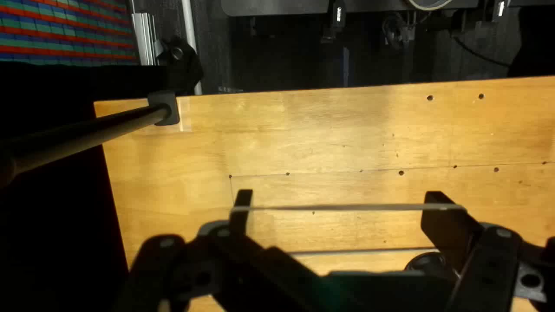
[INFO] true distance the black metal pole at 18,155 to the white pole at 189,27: 118.4 centimetres
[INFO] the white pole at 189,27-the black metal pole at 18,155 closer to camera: The black metal pole
